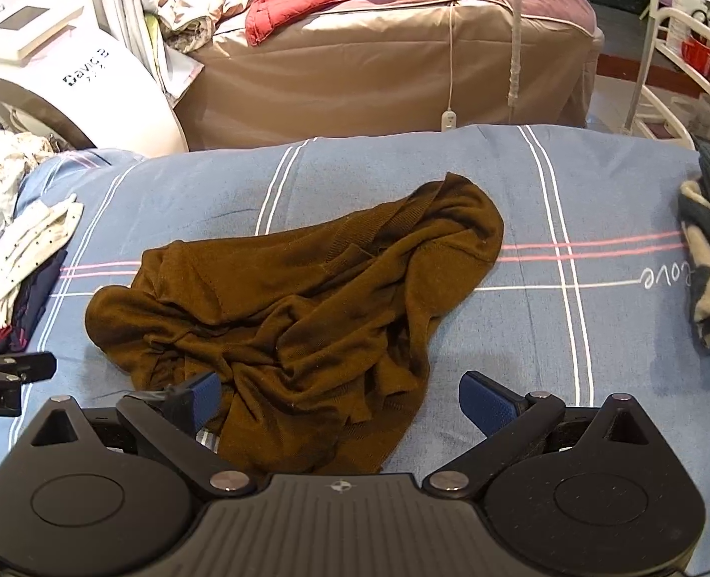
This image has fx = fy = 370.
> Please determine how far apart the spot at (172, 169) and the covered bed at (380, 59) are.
Just about 72.0cm.
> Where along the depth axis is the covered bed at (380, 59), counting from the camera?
91.3cm, roughly.
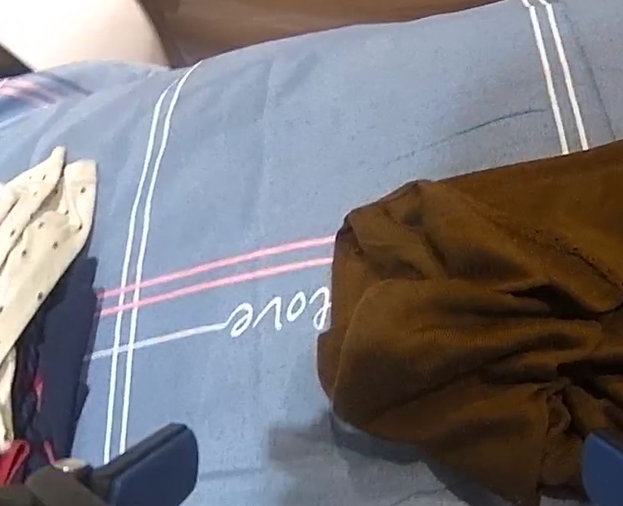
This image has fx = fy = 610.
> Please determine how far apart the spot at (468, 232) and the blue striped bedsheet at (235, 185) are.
Just about 18.3cm.
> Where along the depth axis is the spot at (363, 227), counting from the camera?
35.5cm, roughly.
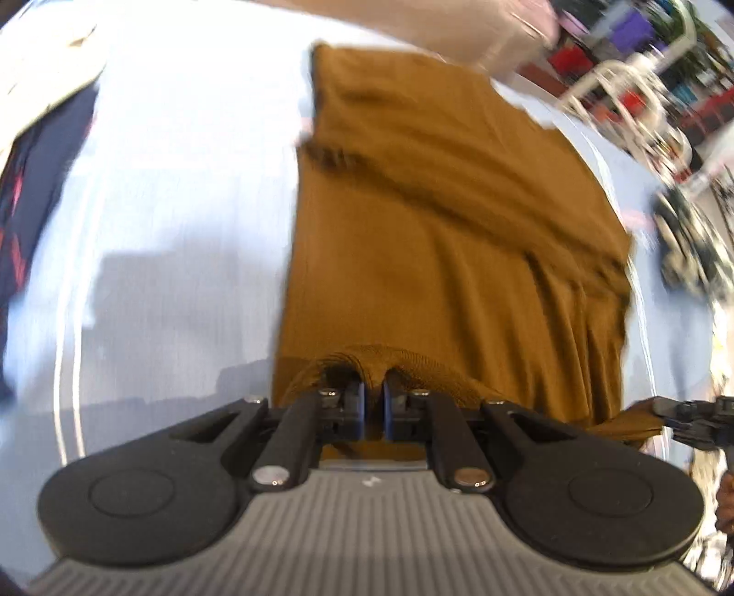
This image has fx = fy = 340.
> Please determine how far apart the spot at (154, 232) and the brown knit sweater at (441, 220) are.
Just about 20.4cm.
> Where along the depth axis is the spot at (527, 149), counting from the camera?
34.6cm, roughly.
